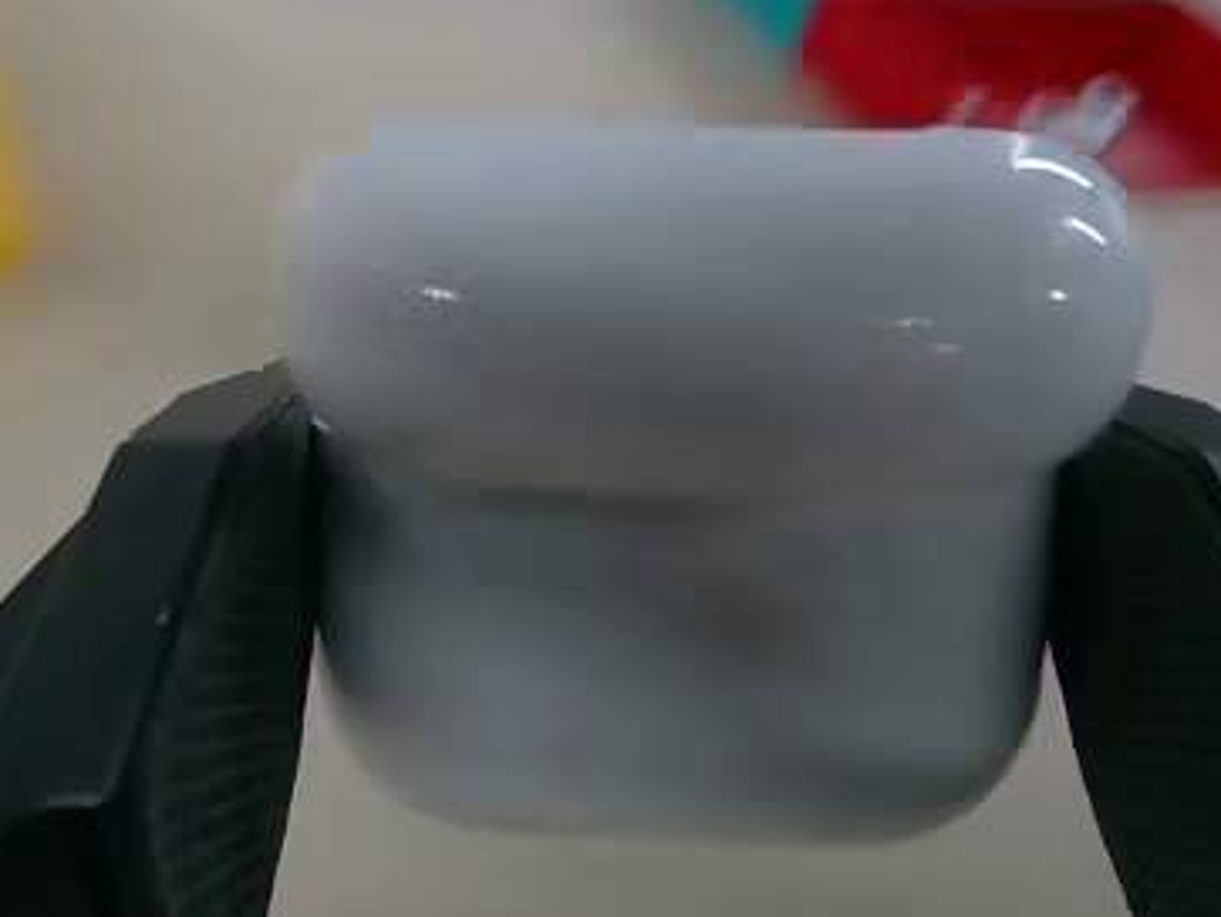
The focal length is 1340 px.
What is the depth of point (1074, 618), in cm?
9.0
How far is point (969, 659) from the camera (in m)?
0.08
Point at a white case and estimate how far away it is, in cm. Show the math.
Position in the image: (706, 470)
Endpoints: (333, 478), (1052, 487)
Size in the image = sqrt((1052 - 333)^2 + (487 - 478)^2) = 719 px
Real size: about 4.5 cm
Depth = focal length * real size / size in the image = 1340 * 4.5 / 719 = 8.4 cm
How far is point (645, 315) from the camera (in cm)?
7.5
